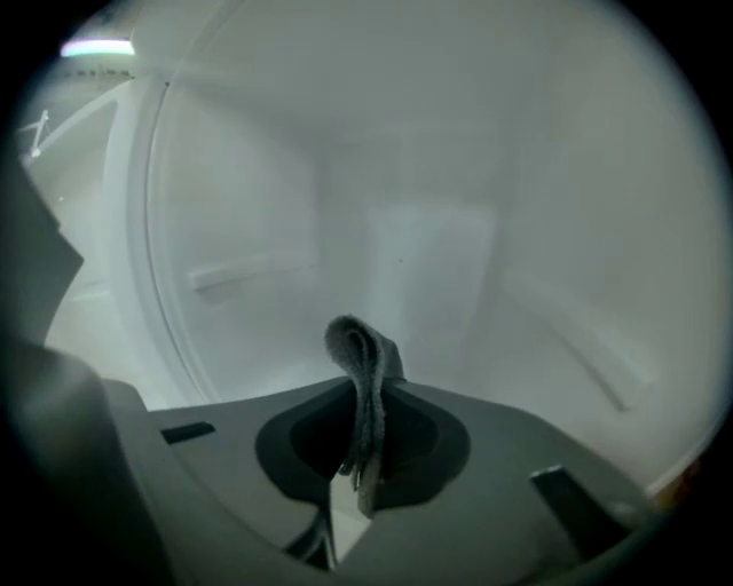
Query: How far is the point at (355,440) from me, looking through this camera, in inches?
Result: Approximately 3.2 in
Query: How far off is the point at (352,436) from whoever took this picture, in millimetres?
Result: Approximately 84 mm
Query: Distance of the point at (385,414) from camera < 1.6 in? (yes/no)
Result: No
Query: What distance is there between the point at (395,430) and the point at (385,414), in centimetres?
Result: Approximately 1.0 cm
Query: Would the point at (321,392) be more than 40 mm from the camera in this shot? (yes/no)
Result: Yes
